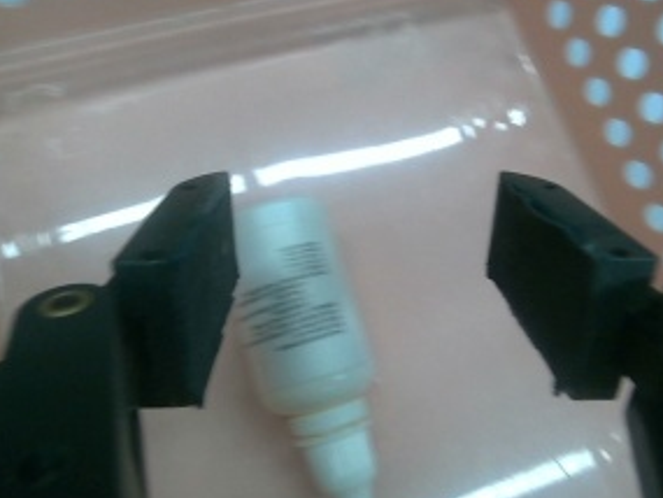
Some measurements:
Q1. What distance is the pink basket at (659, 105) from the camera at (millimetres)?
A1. The camera is 143 mm from the pink basket at (659, 105).

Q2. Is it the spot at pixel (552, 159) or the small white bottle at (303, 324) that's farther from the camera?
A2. My answer is the spot at pixel (552, 159).

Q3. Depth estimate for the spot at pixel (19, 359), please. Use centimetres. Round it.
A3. 7 cm from the camera.

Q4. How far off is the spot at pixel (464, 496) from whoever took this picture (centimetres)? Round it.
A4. The spot at pixel (464, 496) sits about 15 cm away.

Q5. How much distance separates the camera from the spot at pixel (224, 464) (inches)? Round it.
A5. It's about 6 in away.

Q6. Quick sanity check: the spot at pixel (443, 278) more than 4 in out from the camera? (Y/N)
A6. Y

